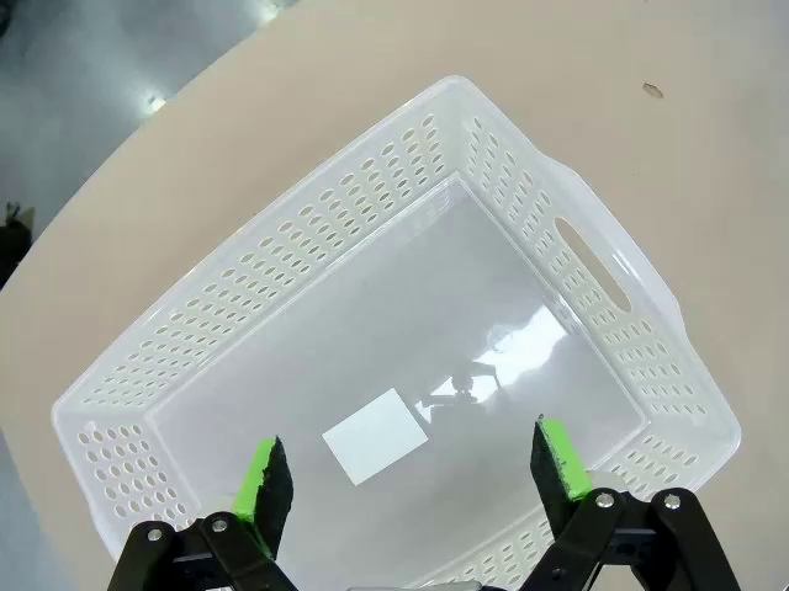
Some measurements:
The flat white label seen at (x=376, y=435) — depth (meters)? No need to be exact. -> 0.24 m.
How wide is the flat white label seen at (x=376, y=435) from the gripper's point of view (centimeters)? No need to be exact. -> 4 cm.
